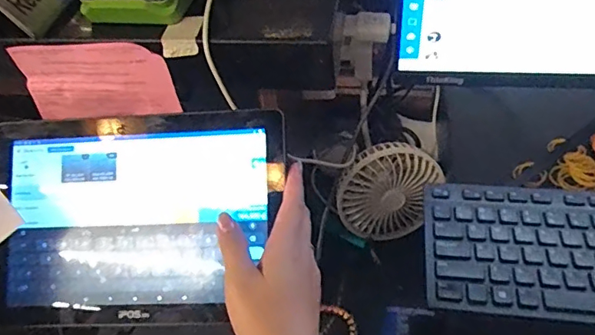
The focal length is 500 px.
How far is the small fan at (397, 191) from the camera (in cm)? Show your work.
Endpoints: (338, 181), (445, 181)
Physical size ~ 12.3 cm
Size in pixels = 445 - 338 = 107 px
Distance = focal length * physical size / size in pixels = 500 * 12.3 / 107 = 57.5 cm
